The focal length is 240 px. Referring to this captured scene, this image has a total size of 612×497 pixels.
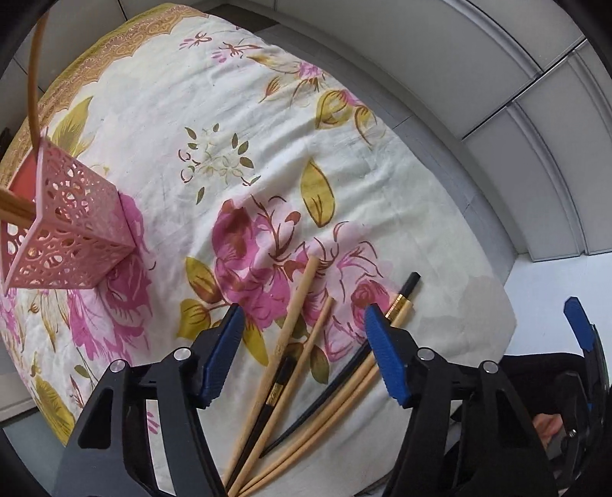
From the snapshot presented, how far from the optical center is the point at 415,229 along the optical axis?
171 millimetres

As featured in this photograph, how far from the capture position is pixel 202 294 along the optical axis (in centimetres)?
15.2

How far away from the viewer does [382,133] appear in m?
0.18

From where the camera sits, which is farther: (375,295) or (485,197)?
(485,197)

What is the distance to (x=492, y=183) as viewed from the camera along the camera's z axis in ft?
1.51

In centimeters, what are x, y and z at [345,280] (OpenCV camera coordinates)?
(2.7, 2.1, 16.2)

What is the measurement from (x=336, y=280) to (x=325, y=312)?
0.02 m

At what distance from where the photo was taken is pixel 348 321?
0.16 m

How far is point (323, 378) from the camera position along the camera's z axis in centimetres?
15.2

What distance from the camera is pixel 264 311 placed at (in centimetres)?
15.5

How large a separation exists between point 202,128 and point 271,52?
0.408 feet

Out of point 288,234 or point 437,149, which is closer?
point 288,234

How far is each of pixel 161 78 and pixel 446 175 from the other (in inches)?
25.94

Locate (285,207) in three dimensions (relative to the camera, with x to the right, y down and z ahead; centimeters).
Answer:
(-1.5, -3.0, 16.5)

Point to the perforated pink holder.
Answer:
(73,229)

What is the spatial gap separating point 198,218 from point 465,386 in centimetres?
18.1

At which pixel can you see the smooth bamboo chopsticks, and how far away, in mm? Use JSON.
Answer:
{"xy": [295, 307], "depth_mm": 154}

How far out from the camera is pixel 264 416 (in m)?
0.14

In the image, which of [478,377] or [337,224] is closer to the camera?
[478,377]
